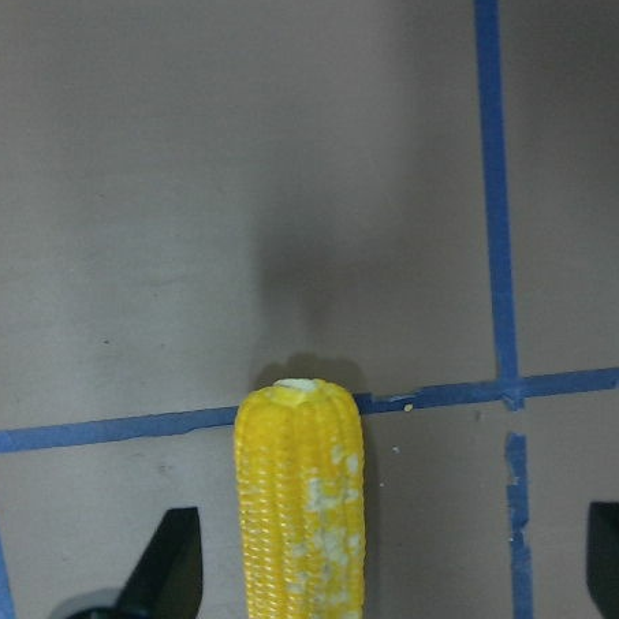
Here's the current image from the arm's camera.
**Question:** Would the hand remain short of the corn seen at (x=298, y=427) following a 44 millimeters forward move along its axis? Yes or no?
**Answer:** yes

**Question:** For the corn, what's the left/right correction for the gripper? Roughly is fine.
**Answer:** left 29 millimeters

